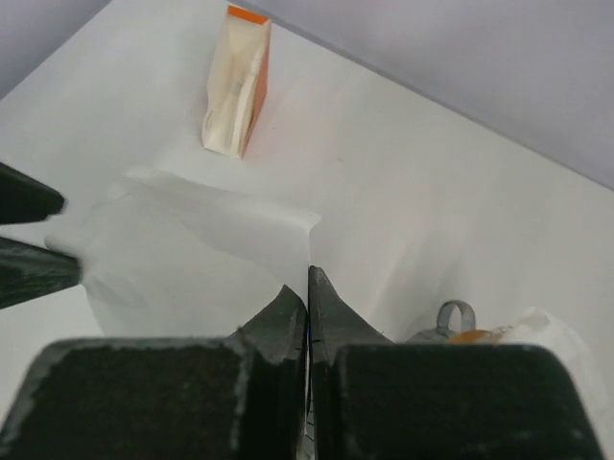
[INFO] additional distance the spot at (406, 92) beyond the spot at (14, 139) (mm): 103
[INFO] the spot at (8, 263) z-depth (mm): 112
[INFO] z offset the spot at (414, 27) from the spot at (374, 388) (mm): 477
[INFO] the spot at (565, 190) depth (mm): 560
[INFO] the spot at (400, 306) distance to camera (mm): 470
[INFO] d(the spot at (8, 263), the spot at (374, 388)) (mm): 126
